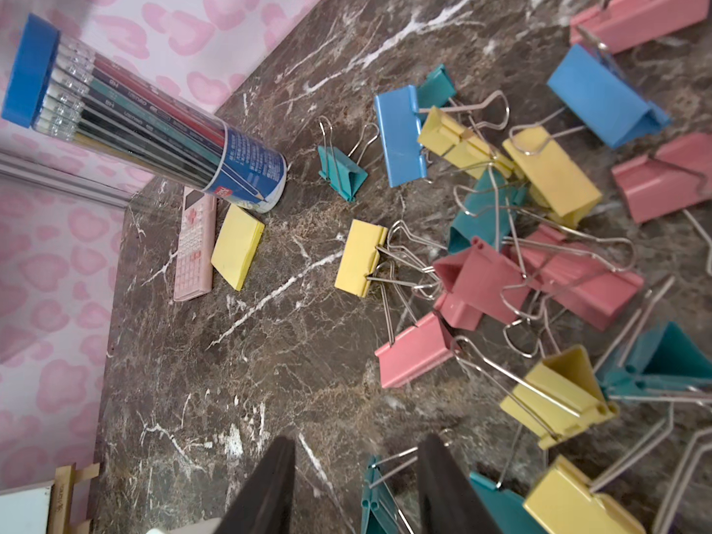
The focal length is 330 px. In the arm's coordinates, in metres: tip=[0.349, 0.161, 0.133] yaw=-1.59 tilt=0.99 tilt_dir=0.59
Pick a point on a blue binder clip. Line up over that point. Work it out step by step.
Blue binder clip: pixel (587, 81)
Spot straight below the gripper: (497, 418)
Gap right in the image ≈ 0.069 m
Gap up in the image ≈ 0.149 m
Image right, in the arm's axes = (cos(yaw), sin(yaw)) = (cos(-1.59), sin(-1.59)) = (-0.019, -1.000)
Image up, in the arm's axes = (-sin(yaw), cos(yaw)) = (1.000, -0.019)
Move = gap right · image right + gap up · image up = 0.069 · (-0.019, -1.000) + 0.149 · (1.000, -0.019) = (0.148, -0.072) m
New position = tip + move = (0.349, 0.161) + (0.148, -0.072) = (0.497, 0.089) m
Length of the move = √(0.148² + (-0.072)²) = 0.165 m
Lined up before moving (within 0.02 m)? 0.165 ≥ 0.02, so no
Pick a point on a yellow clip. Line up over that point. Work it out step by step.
Yellow clip: pixel (365, 236)
Spot straight below the gripper: (497, 418)
Gap right in the image ≈ -0.074 m
Gap up in the image ≈ 0.112 m
Image right, in the arm's axes = (cos(yaw), sin(yaw)) = (cos(-1.59), sin(-1.59)) = (-0.019, -1.000)
Image up, in the arm's axes = (-sin(yaw), cos(yaw)) = (1.000, -0.019)
Move = gap right · image right + gap up · image up = -0.074 · (-0.019, -1.000) + 0.112 · (1.000, -0.019) = (0.113, 0.072) m
New position = tip + move = (0.349, 0.161) + (0.113, 0.072) = (0.462, 0.233) m
Length of the move = √(0.113² + 0.072²) = 0.134 m
Lined up before moving (within 0.02 m)? 0.134 ≥ 0.02, so no
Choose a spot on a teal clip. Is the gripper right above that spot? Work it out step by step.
Teal clip: pixel (378, 516)
Spot straight below the gripper: (497, 418)
Gap right in the image ≈ -0.051 m
Gap up in the image ≈ -0.045 m
Image right, in the arm's axes = (cos(yaw), sin(yaw)) = (cos(-1.59), sin(-1.59)) = (-0.019, -1.000)
Image up, in the arm's axes = (-sin(yaw), cos(yaw)) = (1.000, -0.019)
Move = gap right · image right + gap up · image up = -0.051 · (-0.019, -1.000) + (-0.045) · (1.000, -0.019) = (-0.044, 0.052) m
New position = tip + move = (0.349, 0.161) + (-0.044, 0.052) = (0.305, 0.213) m
Length of the move = √((-0.044)² + 0.052²) = 0.068 m
Lined up (within 0.02 m)? 0.068 ≥ 0.02, so no
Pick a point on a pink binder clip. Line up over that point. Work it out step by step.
Pink binder clip: pixel (649, 10)
Spot straight below the gripper: (497, 418)
Gap right in the image ≈ 0.097 m
Gap up in the image ≈ 0.175 m
Image right, in the arm's axes = (cos(yaw), sin(yaw)) = (cos(-1.59), sin(-1.59)) = (-0.019, -1.000)
Image up, in the arm's axes = (-sin(yaw), cos(yaw)) = (1.000, -0.019)
Move = gap right · image right + gap up · image up = 0.097 · (-0.019, -1.000) + 0.175 · (1.000, -0.019) = (0.173, -0.100) m
New position = tip + move = (0.349, 0.161) + (0.173, -0.100) = (0.522, 0.061) m
Length of the move = √(0.173² + (-0.100)²) = 0.200 m
Lined up before moving (within 0.02 m)? 0.200 ≥ 0.02, so no
